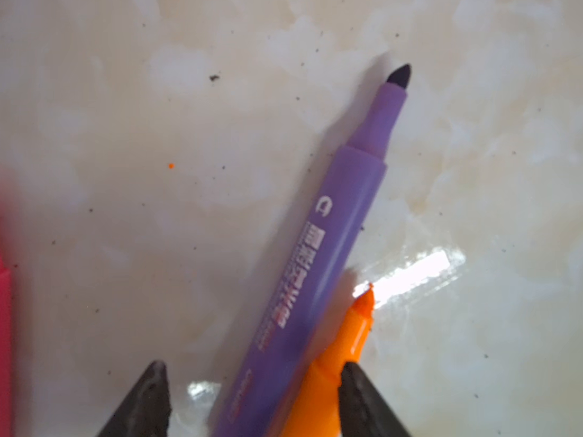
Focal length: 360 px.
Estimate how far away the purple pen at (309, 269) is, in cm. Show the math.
True size ≈ 1.4 cm
Edge pixels: (288, 260), (336, 282)
Apparent size = sqrt((336 - 288)^2 + (282 - 260)^2) = 53 px
Distance from the camera = focal length * true size / apparent size = 360 * 1.4 / 53 = 9.5 cm
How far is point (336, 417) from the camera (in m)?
0.10
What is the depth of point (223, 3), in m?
0.10
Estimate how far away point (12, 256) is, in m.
0.10
